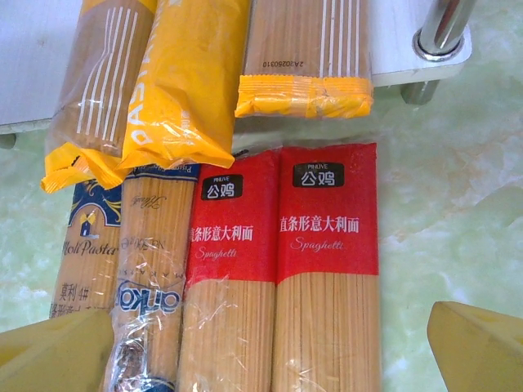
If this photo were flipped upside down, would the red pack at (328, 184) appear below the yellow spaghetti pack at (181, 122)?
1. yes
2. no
2
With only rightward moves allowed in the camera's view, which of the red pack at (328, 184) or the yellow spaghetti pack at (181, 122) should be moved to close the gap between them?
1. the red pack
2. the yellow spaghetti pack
2
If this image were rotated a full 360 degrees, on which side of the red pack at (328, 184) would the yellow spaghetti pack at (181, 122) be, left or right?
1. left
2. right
1
